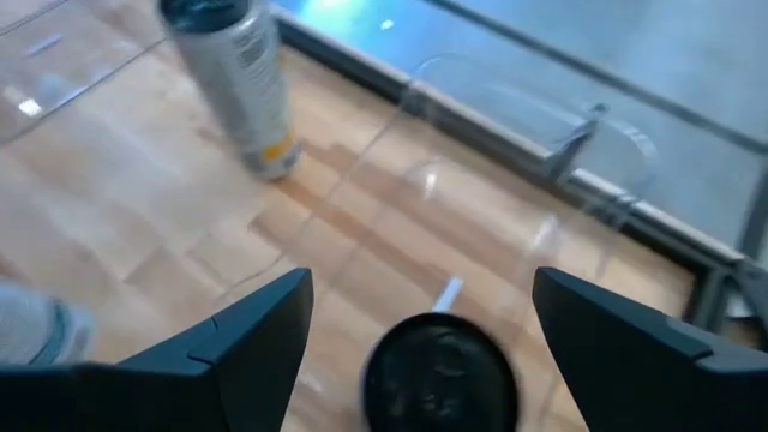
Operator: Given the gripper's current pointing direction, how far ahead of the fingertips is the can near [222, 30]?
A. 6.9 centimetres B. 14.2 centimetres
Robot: B
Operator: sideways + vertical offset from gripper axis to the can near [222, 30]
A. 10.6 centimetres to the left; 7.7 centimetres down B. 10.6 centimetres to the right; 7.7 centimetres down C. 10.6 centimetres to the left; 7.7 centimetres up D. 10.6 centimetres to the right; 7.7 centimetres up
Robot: C
